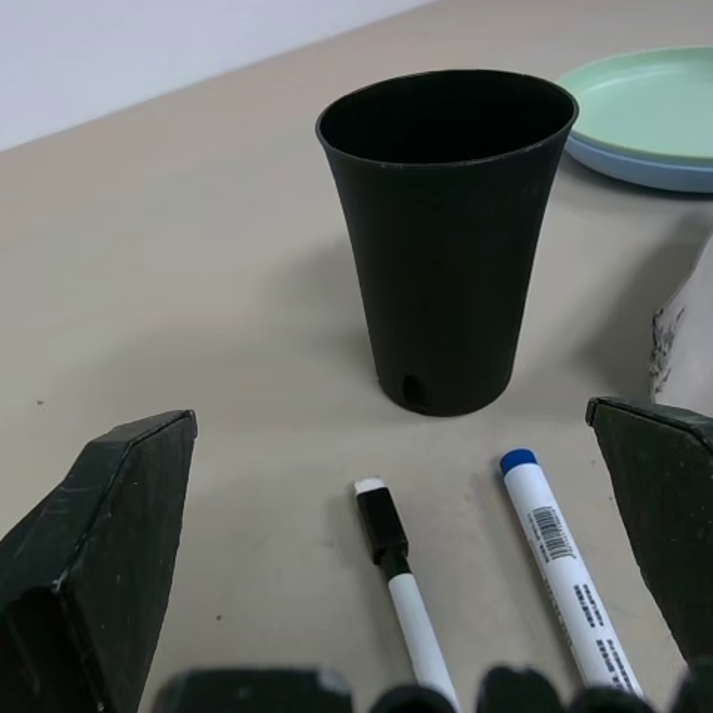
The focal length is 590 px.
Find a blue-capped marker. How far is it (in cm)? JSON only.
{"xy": [603, 664], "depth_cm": 16.2}
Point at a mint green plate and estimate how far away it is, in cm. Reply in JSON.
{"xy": [688, 104], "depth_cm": 41.8}
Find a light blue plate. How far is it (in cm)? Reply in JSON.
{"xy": [672, 177], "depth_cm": 34.1}
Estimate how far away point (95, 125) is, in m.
0.57
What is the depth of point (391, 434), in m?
0.24
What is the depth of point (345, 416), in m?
0.25
